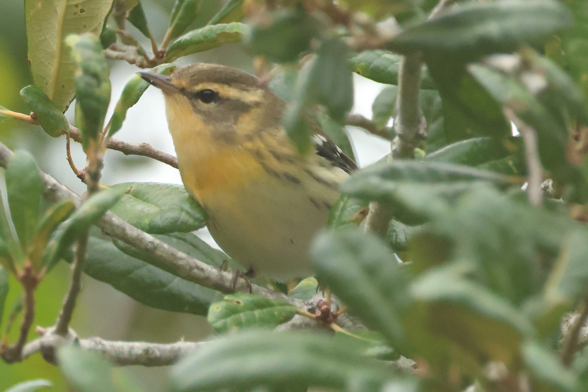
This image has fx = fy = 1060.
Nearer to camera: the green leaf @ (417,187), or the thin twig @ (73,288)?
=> green leaf
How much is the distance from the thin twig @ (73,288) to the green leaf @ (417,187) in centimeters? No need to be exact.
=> 12
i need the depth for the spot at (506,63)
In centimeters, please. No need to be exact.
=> 30
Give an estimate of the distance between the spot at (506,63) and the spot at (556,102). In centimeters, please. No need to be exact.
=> 2
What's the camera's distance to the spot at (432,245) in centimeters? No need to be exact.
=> 29
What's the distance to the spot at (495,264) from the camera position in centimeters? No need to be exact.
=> 28
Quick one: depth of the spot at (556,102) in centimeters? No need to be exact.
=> 30
